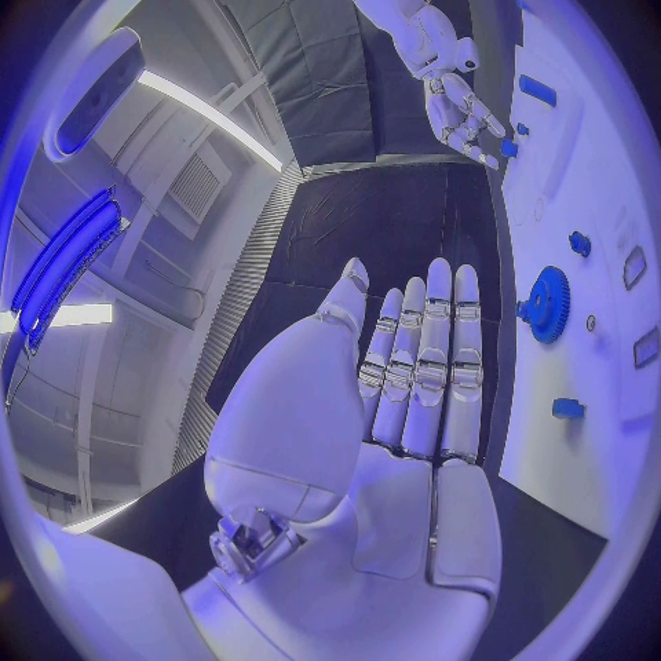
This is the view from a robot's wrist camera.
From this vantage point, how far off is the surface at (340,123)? 36.0 in
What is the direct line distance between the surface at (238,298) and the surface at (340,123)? 47.0 in
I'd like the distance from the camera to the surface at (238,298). 49.5 in
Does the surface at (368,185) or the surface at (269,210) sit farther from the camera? the surface at (269,210)
